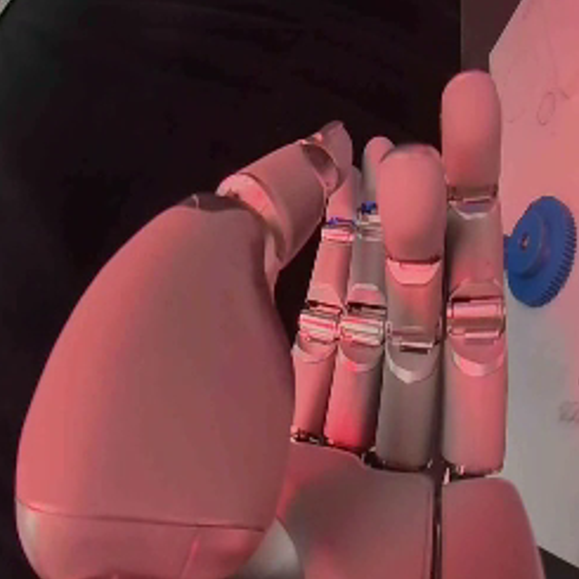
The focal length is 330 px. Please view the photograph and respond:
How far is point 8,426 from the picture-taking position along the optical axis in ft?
1.841

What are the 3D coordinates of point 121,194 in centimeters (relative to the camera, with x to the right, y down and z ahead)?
(-38.3, -17.0, 66.2)

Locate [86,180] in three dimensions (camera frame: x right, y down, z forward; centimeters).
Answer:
(-48.7, -20.4, 66.0)

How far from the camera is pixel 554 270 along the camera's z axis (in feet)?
0.533

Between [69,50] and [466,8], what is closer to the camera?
[466,8]

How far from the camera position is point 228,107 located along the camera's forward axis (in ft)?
2.330

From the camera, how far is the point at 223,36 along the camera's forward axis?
29.16 inches

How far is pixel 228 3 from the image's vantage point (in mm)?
759

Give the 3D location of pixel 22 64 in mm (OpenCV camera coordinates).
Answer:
(-837, -555, 691)

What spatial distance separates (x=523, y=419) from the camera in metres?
0.175

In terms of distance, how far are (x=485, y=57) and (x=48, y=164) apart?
0.935m

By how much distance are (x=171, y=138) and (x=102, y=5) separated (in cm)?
52.0

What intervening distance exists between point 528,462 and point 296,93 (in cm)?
74.7

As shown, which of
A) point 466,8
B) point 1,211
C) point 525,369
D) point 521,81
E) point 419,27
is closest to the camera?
point 525,369

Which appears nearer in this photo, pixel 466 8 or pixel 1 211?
pixel 466 8

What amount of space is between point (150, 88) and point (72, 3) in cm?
49.8

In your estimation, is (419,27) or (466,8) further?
(419,27)

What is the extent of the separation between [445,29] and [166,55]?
0.824 metres

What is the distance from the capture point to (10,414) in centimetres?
56.6

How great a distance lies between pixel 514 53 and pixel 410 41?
2.108 feet

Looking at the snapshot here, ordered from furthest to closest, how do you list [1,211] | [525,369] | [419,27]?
[419,27] > [1,211] > [525,369]

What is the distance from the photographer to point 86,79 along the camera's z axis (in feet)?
2.287

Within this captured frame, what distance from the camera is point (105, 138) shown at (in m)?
0.678
